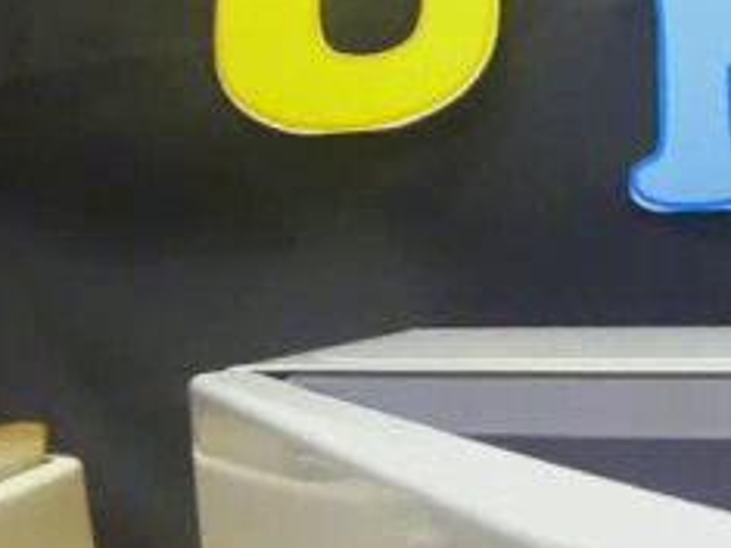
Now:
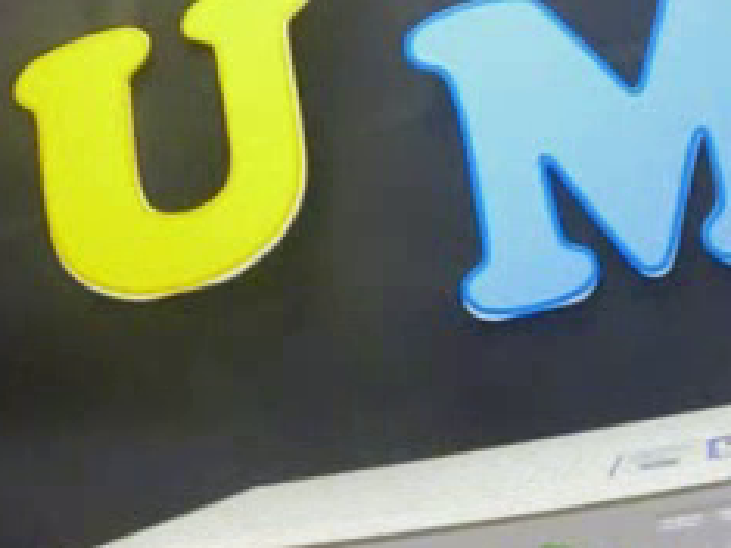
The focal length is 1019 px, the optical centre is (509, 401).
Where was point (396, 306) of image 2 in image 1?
[561, 182]
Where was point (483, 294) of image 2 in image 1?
[650, 185]
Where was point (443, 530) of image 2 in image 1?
[706, 377]
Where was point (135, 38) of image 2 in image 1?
out of view
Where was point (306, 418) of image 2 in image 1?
[444, 283]
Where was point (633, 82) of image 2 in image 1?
out of view
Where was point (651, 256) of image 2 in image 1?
out of view
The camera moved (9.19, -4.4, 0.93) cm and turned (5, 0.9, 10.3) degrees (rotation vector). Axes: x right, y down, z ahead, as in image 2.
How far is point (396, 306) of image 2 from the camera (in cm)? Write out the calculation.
In image 1: (561, 182)
Lens distortion: too large to triangulate
Depth ≈ 84.1 cm
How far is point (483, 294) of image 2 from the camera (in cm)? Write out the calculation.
In image 1: (650, 185)
Lens distortion: too large to triangulate
Depth ≈ 82.2 cm
